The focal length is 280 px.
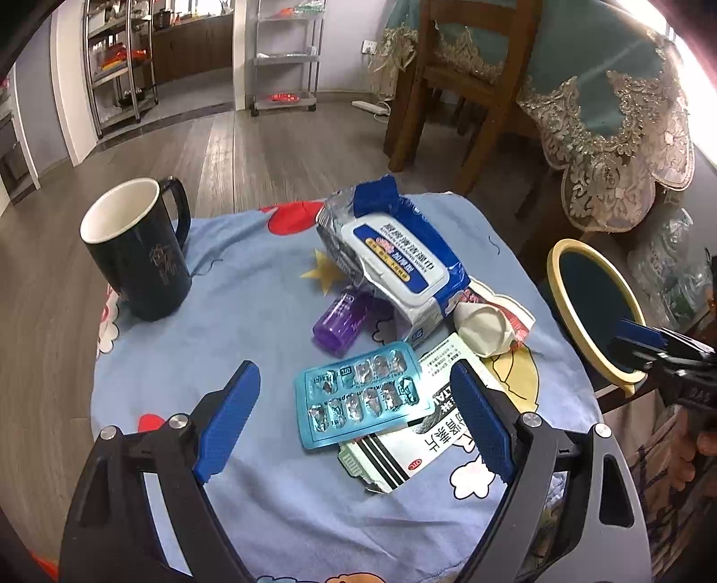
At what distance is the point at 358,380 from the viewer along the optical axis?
7.74 inches

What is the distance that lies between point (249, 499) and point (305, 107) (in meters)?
1.614

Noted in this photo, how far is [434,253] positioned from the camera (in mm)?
248

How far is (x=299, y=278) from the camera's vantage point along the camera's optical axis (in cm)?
27.3

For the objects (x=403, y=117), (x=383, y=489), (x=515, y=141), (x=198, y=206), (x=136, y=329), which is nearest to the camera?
(x=383, y=489)

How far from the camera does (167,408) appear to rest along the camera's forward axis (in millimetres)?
173

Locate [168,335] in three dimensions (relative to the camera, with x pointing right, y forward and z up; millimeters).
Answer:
(-174, 212, -39)

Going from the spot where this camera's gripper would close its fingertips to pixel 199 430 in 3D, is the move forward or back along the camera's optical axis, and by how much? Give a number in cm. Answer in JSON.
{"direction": "back", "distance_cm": 6.5}

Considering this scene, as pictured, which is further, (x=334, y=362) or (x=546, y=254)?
(x=546, y=254)

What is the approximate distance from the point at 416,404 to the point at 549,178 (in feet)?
2.937

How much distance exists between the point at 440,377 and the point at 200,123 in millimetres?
1577

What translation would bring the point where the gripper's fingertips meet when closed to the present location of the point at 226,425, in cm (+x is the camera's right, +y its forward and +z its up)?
(-4.2, -5.5, -0.9)

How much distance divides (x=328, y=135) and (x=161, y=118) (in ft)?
4.209

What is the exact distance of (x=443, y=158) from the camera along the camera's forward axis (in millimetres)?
1046

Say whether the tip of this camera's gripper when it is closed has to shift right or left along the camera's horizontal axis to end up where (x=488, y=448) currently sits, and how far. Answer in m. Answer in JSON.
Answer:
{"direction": "right", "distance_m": 0.043}

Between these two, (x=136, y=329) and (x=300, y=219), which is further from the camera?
(x=300, y=219)

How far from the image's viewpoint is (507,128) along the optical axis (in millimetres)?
472

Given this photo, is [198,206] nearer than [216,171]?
Yes

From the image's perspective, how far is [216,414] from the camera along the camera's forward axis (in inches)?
2.88

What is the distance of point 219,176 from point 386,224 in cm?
78.4

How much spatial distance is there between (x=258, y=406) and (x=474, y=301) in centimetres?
22.7

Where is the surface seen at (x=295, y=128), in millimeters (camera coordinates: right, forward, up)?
(-268, 1055, 738)

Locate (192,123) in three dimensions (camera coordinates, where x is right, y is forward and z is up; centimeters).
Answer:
(-88.3, 109.2, 92.3)

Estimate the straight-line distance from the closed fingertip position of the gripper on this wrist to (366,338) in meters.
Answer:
0.119

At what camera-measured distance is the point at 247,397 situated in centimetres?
9.7

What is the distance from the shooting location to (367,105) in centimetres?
131.3

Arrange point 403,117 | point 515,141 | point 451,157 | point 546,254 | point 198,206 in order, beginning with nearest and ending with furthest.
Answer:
1. point 546,254
2. point 198,206
3. point 403,117
4. point 451,157
5. point 515,141
